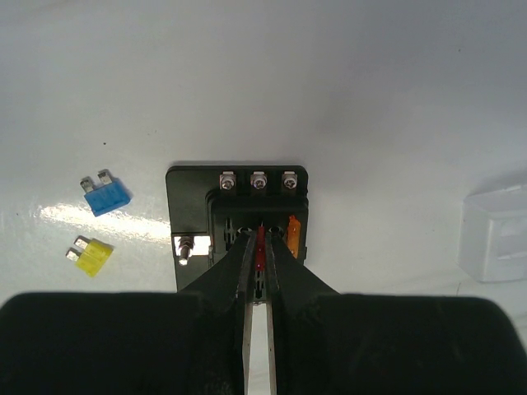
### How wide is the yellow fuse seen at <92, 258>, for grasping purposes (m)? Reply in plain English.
Around 0.019 meters across.

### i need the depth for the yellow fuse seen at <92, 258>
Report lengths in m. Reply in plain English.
Estimated at 0.172 meters.

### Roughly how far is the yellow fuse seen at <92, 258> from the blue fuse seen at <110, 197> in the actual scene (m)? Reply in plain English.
About 0.039 meters, straight-line.

